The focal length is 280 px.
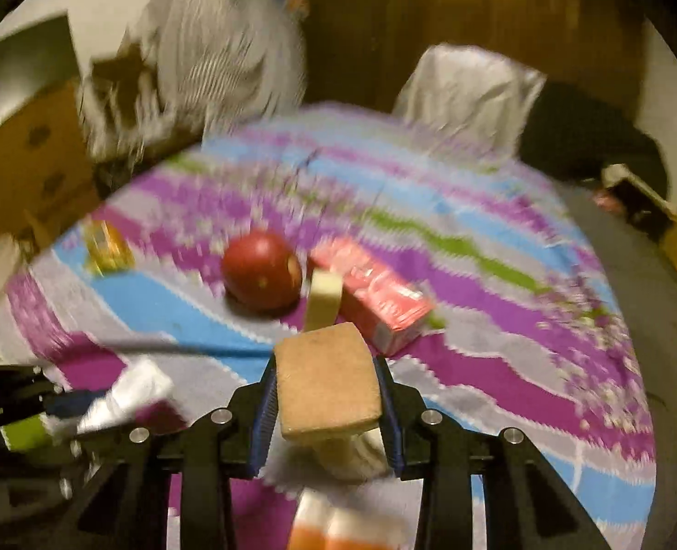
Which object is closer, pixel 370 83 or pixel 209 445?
pixel 209 445

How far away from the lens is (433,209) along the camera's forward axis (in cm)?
44.0

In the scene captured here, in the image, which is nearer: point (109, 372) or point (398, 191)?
point (109, 372)

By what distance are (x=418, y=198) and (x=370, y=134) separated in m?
0.376

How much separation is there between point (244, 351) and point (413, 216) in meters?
0.310

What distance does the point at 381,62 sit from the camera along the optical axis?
148.8 cm

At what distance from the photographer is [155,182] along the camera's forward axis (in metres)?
0.432

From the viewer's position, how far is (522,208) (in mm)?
517

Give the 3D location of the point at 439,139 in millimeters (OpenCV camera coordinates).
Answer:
(332, -449, 819)

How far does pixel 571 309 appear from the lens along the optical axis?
308 mm

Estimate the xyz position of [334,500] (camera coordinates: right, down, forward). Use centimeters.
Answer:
(-0.1, 14.3, 13.9)

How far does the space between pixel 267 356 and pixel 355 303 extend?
87 mm

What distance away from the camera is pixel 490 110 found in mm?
1053

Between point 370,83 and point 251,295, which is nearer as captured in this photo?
point 251,295

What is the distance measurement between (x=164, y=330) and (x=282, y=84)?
1915 mm

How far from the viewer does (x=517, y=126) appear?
1047mm

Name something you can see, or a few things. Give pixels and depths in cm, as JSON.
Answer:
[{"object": "pale wedge", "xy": [323, 299], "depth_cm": 22.1}, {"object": "tan sponge-like block", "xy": [327, 381], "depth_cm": 10.3}, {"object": "red carton", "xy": [373, 295], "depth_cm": 24.3}, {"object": "apple", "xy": [262, 270], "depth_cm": 23.9}, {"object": "orange packet", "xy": [341, 538], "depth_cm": 11.4}, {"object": "yellow wrapper", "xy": [105, 246], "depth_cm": 25.5}]

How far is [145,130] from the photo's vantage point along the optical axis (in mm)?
939
